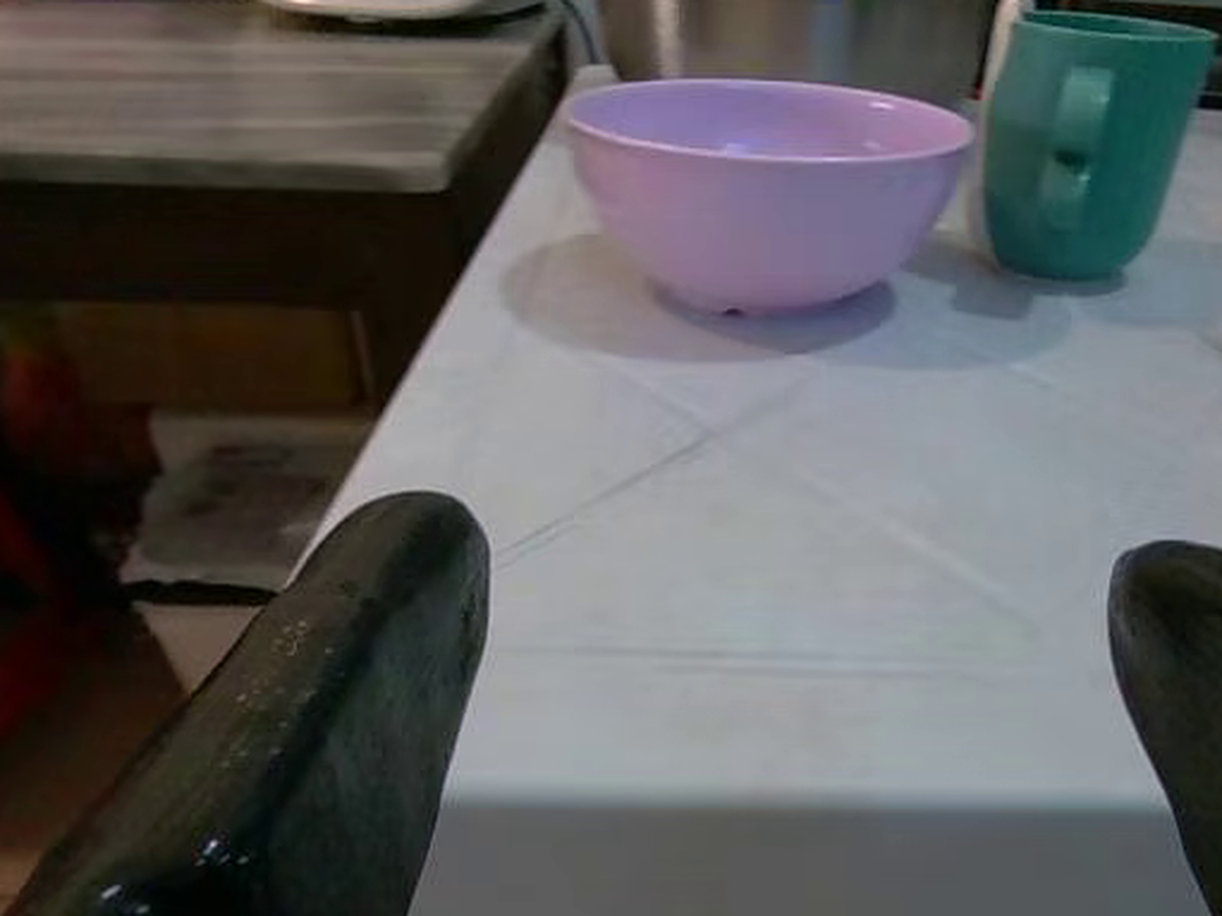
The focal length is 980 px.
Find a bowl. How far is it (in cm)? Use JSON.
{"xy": [761, 197], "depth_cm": 28.6}
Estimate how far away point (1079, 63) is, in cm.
33.4
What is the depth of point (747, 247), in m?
0.30
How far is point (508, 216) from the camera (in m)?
0.43
